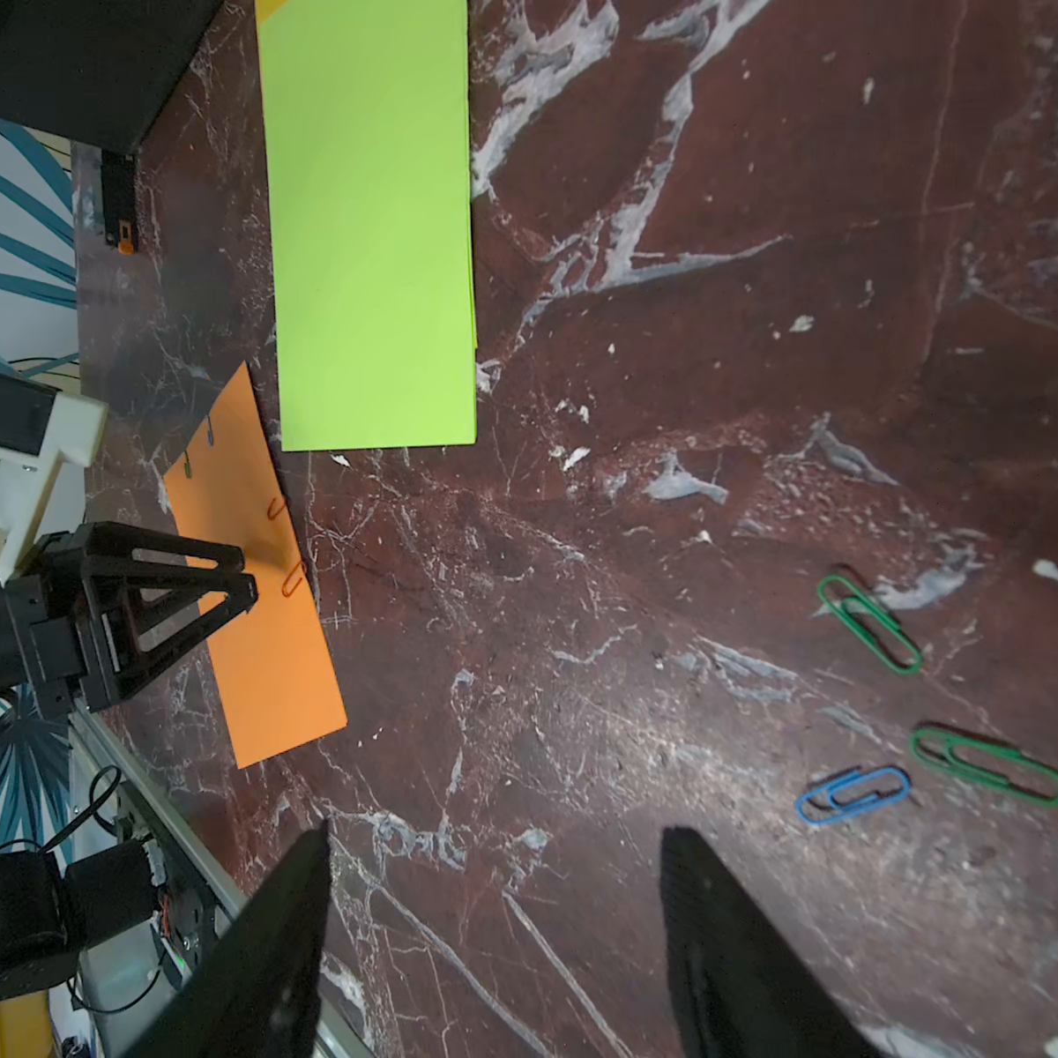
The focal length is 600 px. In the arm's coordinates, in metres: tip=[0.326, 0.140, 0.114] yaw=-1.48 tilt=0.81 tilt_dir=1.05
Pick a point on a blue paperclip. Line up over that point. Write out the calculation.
Blue paperclip: at (868, 802)
Going straight down, the gripper lands at: (731, 695)
Error right in the image ≈ 0.035 m
Error up in the image ≈ -0.019 m
Image right, in the arm's axes = (cos(yaw), sin(yaw)) = (cos(-1.48), sin(-1.48)) = (0.091, -0.996)
Image up, in the arm's axes = (-sin(yaw), cos(yaw)) = (0.996, 0.091)
Move = error right × image right + error up × image up = 0.035 × (0.091, -0.996) + (-0.019) × (0.996, 0.091) = (-0.016, -0.037) m
New position = tip + move = (0.326, 0.140) + (-0.016, -0.037) = (0.310, 0.103) m
Distance to move = √((-0.016)² + (-0.037)²) = 0.040 m
Lined up to begin with (within 0.02 m)? 0.040 ≥ 0.02, so no
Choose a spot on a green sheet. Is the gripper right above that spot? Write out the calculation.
Green sheet: at (362, 63)
Going straight down, the gripper lands at: (731, 695)
Error right in the image ≈ -0.162 m
Error up in the image ≈ 0.234 m
Image right, in the arm's axes = (cos(yaw), sin(yaw)) = (cos(-1.48), sin(-1.48)) = (0.091, -0.996)
Image up, in the arm's axes = (-sin(yaw), cos(yaw)) = (0.996, 0.091)
Move = error right × image right + error up × image up = -0.162 × (0.091, -0.996) + 0.234 × (0.996, 0.091) = (0.218, 0.183) m
New position = tip + move = (0.326, 0.140) + (0.218, 0.183) = (0.544, 0.323) m
Distance to move = √(0.218² + 0.183²) = 0.285 m
Lined up (within 0.02 m)? 0.285 ≥ 0.02, so no
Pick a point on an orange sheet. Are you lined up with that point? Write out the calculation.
Orange sheet: at (280, 696)
Going straight down, the gripper lands at: (731, 695)
Error right in the image ≈ -0.273 m
Error up in the image ≈ -0.060 m
Image right, in the arm's axes = (cos(yaw), sin(yaw)) = (cos(-1.48), sin(-1.48)) = (0.091, -0.996)
Image up, in the arm's axes = (-sin(yaw), cos(yaw)) = (0.996, 0.091)
Move = error right × image right + error up × image up = -0.273 × (0.091, -0.996) + (-0.060) × (0.996, 0.091) = (-0.085, 0.266) m
New position = tip + move = (0.326, 0.140) + (-0.085, 0.266) = (0.241, 0.406) m
Distance to move = √((-0.085)² + 0.266²) = 0.279 m
Lined up (within 0.02 m)? 0.279 ≥ 0.02, so no
